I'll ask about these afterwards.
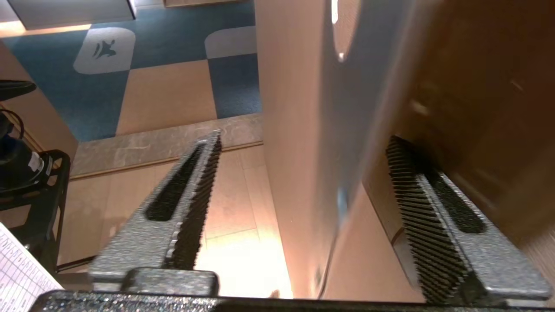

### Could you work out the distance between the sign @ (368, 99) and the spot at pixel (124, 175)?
136 cm.

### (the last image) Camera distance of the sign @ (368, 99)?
19 cm.

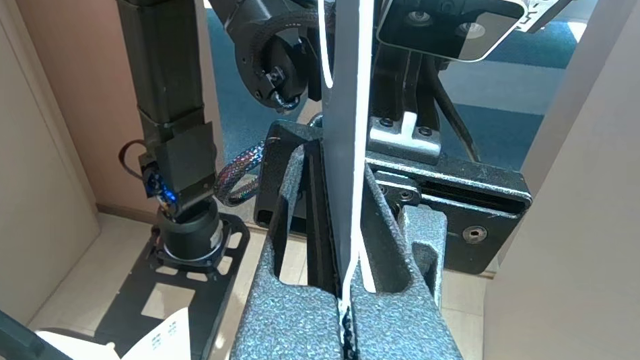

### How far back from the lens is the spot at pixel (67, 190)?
111 cm.

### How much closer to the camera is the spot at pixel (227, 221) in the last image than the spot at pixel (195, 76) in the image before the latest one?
119 cm.

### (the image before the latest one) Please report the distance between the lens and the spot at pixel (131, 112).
162 cm.

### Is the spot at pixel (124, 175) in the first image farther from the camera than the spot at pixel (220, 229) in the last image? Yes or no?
Yes.

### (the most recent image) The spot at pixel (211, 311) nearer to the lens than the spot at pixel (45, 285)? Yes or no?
Yes.

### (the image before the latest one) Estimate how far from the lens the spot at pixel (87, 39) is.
228 cm.

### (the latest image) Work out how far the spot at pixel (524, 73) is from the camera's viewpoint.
218 cm.

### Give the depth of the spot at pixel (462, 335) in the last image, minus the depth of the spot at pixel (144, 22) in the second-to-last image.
-131 cm.

